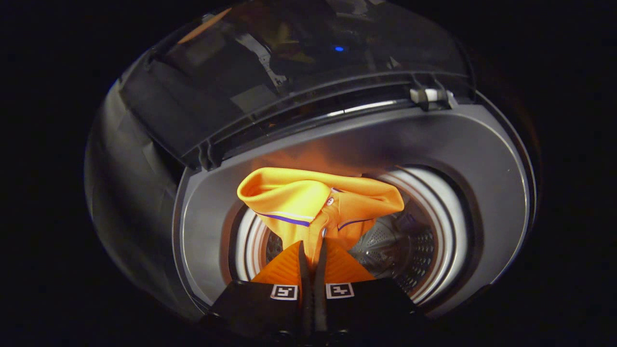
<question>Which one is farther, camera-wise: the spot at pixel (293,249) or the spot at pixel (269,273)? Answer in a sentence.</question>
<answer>Given the spot at pixel (293,249) and the spot at pixel (269,273), the farther one from the lens is the spot at pixel (293,249).</answer>
